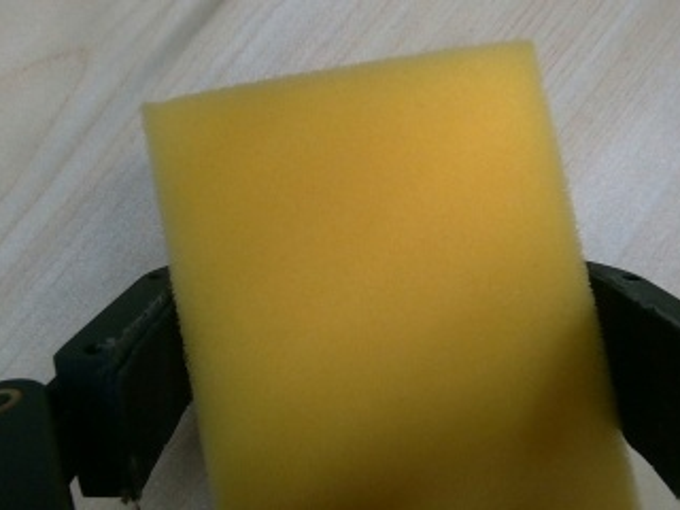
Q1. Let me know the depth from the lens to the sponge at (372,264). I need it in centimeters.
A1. Somewhere near 8 cm.

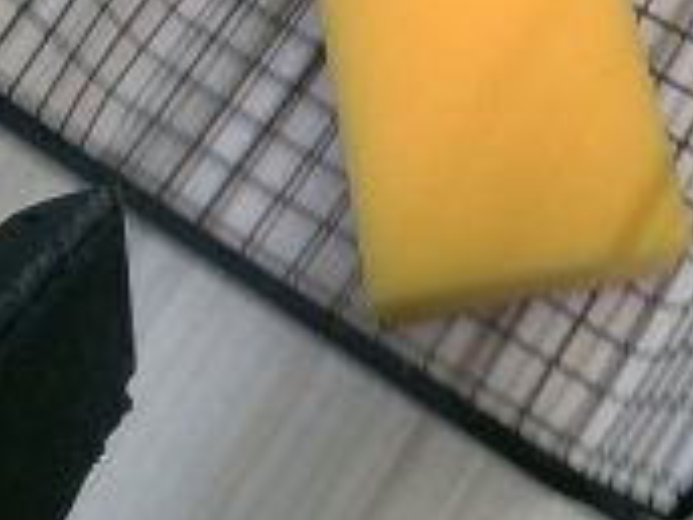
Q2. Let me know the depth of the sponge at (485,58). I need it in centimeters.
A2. Somewhere near 18 cm.

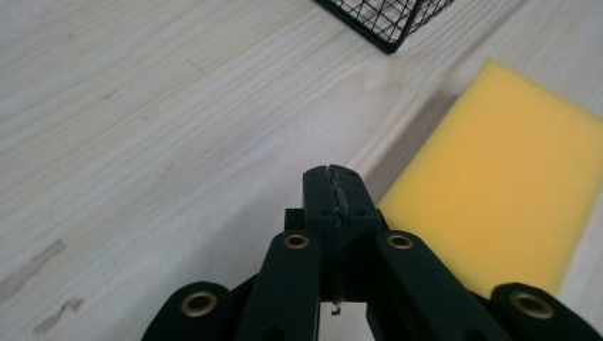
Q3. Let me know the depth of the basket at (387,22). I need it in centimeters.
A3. Somewhere near 21 cm.

